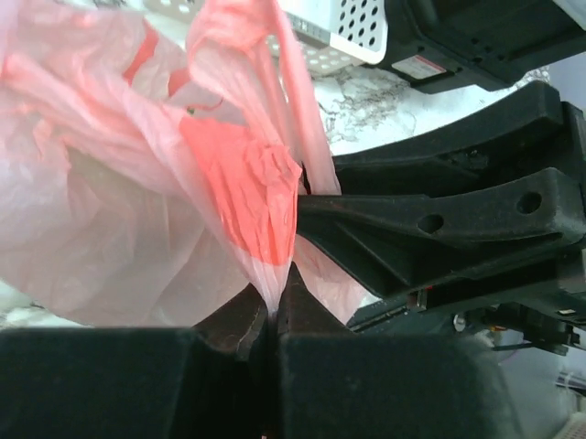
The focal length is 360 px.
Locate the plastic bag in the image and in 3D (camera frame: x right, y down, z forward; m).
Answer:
[111,230], at (-0.100, 0.003, 0.193)

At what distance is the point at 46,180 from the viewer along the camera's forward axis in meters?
0.18

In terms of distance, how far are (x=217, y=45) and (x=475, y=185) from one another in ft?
0.39

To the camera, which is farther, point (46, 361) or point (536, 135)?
point (536, 135)

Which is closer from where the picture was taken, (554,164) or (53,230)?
(554,164)

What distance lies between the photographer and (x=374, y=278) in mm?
183

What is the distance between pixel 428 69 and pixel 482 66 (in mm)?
63

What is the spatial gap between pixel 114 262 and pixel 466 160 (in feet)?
0.60

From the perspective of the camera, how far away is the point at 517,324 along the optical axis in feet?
1.73

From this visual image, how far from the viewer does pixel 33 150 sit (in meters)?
0.18

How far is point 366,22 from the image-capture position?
1.144 ft

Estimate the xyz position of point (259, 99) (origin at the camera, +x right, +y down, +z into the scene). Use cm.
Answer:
(-1.4, -4.8, 13.7)

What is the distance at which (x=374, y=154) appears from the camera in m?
0.16

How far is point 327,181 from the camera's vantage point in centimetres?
16.2

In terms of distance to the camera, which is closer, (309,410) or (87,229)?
(309,410)

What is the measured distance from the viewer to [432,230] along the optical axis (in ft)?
0.45

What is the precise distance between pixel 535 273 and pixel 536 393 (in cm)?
74.3

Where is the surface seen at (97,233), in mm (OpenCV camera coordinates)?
(-108, 5, 194)
